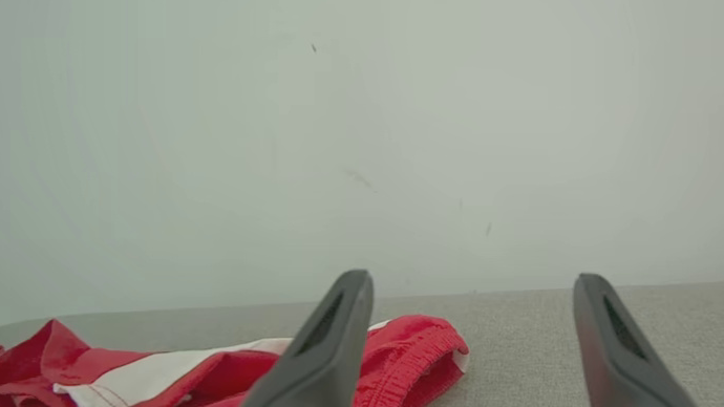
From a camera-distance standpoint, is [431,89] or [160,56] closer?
[431,89]

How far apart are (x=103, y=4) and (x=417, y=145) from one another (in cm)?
43.3

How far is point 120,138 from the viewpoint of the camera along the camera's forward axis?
0.79 m

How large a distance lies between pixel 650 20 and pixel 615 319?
56.3 centimetres

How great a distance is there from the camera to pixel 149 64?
74.8 cm

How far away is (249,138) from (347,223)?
0.543 feet

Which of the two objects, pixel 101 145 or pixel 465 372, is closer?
pixel 465 372

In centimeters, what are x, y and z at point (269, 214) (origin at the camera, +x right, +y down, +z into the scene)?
(-12.1, 1.7, 74.0)

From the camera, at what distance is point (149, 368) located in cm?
30.4

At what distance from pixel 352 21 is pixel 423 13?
0.09 m

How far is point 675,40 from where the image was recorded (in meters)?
0.53

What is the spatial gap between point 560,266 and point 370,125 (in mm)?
300

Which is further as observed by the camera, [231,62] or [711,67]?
[231,62]

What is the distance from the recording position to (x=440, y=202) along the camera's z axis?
2.156 ft

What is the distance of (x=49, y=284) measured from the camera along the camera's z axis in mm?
896

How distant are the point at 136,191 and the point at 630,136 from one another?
662 mm

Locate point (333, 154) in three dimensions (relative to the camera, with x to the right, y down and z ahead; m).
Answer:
(-0.034, -0.061, 0.691)

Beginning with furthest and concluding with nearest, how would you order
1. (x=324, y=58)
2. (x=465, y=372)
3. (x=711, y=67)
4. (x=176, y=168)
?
(x=176, y=168)
(x=324, y=58)
(x=711, y=67)
(x=465, y=372)

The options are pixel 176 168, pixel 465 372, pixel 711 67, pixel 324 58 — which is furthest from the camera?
pixel 176 168

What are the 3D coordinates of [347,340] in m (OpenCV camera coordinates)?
(-0.003, 0.025, 0.094)

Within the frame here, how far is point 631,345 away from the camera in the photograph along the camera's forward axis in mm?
82

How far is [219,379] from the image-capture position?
308 millimetres

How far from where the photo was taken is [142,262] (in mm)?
828
